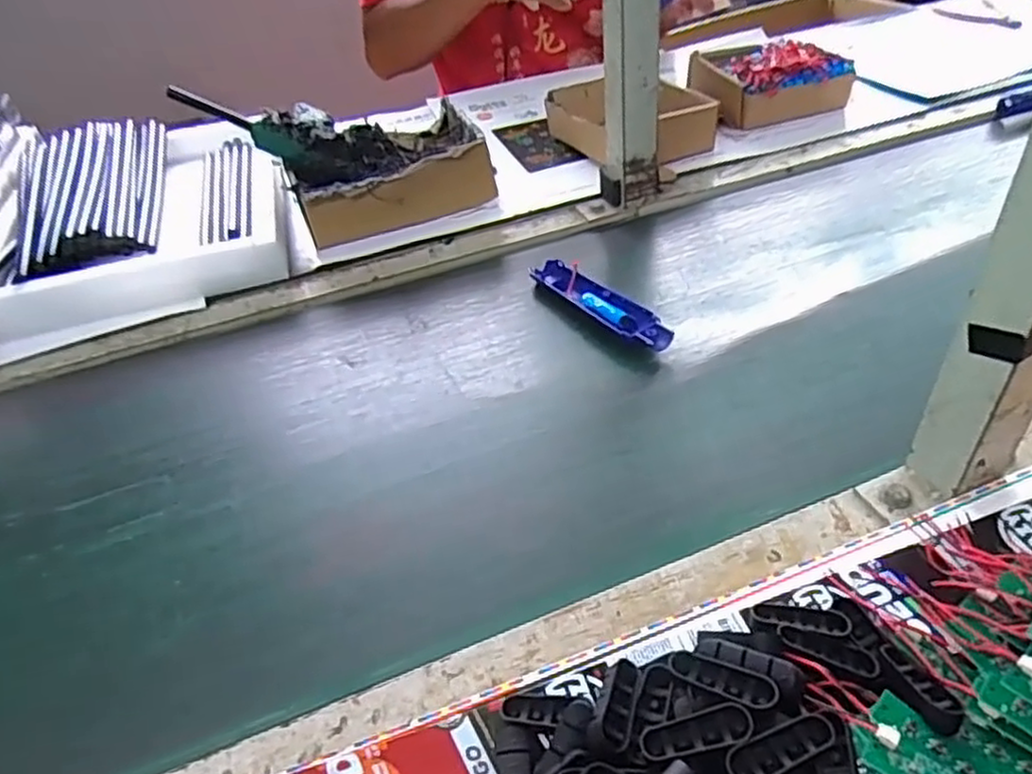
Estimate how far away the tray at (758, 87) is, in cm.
94.4
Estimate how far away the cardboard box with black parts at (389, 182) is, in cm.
79.4
